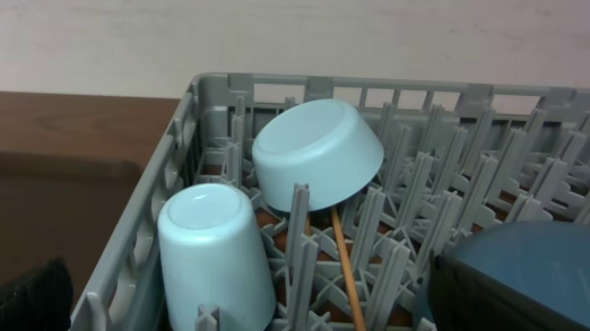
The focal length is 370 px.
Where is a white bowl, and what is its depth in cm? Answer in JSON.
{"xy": [317, 147], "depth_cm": 28.0}
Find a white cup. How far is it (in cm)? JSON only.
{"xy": [216, 271], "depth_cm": 20.1}
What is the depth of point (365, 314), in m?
0.26
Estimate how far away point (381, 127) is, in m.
0.43
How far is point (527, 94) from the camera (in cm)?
42.0
